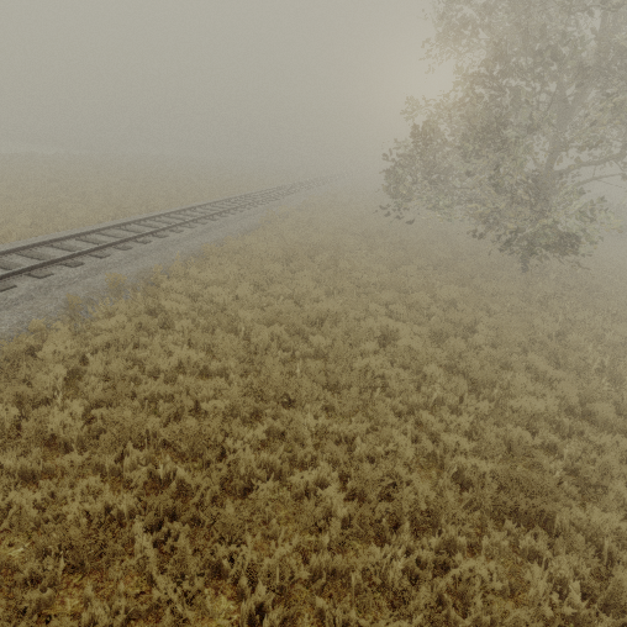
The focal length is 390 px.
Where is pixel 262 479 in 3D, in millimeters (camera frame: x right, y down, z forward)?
(-739, 2299, 5692)

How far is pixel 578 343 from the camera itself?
11.2m

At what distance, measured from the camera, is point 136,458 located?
216 inches

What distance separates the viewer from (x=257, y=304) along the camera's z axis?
36.9 ft

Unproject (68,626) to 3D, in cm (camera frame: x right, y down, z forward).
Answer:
(-222, 281, 362)

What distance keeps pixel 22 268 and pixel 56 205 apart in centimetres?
1062

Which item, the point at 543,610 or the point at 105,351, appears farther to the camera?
the point at 105,351

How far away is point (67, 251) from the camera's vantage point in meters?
11.6

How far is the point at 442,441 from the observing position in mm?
7209

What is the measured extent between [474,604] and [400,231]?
19748 millimetres

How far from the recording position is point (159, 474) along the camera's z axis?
5523 millimetres

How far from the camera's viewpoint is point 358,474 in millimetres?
6360

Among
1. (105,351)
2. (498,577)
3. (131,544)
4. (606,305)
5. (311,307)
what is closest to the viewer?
(131,544)

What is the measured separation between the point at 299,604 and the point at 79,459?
10.9ft

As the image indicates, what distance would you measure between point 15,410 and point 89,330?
3111 mm

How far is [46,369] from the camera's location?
22.5 ft

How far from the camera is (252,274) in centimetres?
1224

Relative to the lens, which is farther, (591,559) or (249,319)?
(249,319)

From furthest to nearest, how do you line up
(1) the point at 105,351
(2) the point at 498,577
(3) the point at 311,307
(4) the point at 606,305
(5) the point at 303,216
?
1. (5) the point at 303,216
2. (4) the point at 606,305
3. (3) the point at 311,307
4. (1) the point at 105,351
5. (2) the point at 498,577

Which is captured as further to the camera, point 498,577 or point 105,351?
point 105,351

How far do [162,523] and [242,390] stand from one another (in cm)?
275

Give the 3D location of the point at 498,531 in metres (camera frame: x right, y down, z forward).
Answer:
(2.53, 2.99, 5.98)

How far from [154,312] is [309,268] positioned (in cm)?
621
